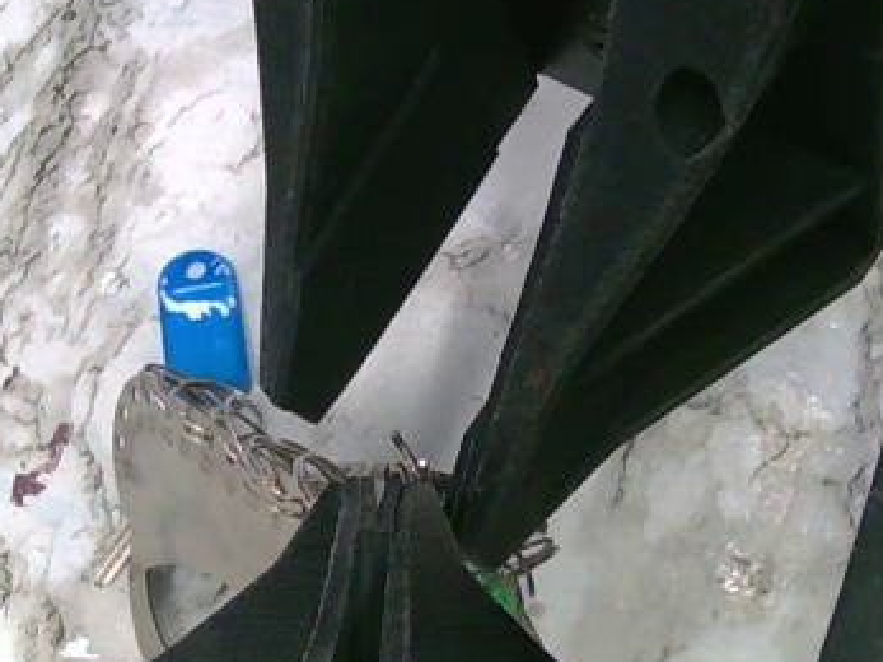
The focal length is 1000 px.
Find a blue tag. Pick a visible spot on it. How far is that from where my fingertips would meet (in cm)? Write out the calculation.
Where the fingertips would meet: at (383, 508), depth ≈ 14.9 cm
Blue tag: at (202, 319), depth ≈ 27.6 cm
Ahead = object depth - fingertip depth = 27.6 - 14.9 = 12.7 cm
Right of the fingertips ≈ -5.6 cm
Down from the fingertips ≈ -3.6 cm
Distance = √(ahead² + right² + down²) = √(12.7² + (-5.6)² + (-3.6)²) = 14.3 cm
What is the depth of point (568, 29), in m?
0.17
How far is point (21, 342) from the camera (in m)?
0.28
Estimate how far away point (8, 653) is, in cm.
25.6
